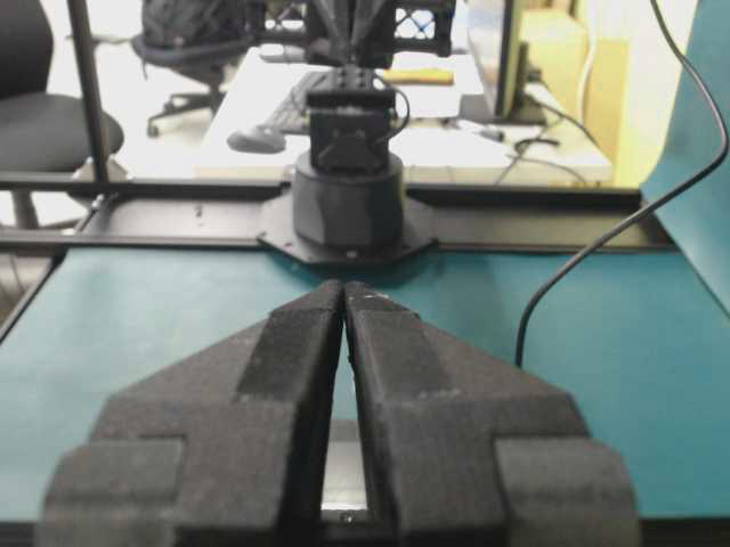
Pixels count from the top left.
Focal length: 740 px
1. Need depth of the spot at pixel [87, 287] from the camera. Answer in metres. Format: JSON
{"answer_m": 0.634}
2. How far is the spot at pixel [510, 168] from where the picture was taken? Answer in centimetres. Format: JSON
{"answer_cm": 107.6}
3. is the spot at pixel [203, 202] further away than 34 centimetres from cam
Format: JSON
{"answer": true}
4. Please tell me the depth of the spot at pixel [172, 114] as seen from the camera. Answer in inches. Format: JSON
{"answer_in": 123.9}
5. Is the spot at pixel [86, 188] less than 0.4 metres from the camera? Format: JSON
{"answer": false}
